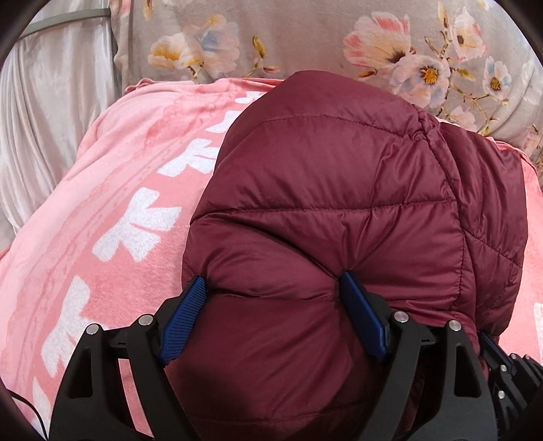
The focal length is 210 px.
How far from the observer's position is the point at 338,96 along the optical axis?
119mm

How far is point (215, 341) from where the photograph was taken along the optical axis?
0.272 feet

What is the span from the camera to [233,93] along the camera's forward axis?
49.6 centimetres

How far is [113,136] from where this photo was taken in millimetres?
347

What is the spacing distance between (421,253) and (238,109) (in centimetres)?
48.0

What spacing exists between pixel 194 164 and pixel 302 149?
232mm

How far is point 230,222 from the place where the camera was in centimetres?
11.7

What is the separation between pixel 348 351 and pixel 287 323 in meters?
0.032

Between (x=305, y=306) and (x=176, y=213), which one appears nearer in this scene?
(x=305, y=306)

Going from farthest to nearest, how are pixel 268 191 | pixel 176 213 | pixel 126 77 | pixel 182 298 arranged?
pixel 126 77 → pixel 176 213 → pixel 268 191 → pixel 182 298

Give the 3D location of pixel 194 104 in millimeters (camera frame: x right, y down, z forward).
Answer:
(-179, -270, 412)

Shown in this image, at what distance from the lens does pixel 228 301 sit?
10.6 centimetres

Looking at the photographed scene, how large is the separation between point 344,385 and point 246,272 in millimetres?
74

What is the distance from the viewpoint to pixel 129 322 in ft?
0.413

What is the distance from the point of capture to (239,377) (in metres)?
0.069

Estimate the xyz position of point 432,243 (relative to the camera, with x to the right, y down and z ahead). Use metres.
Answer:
(0.092, 0.013, 0.093)

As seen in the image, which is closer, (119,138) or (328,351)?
(328,351)
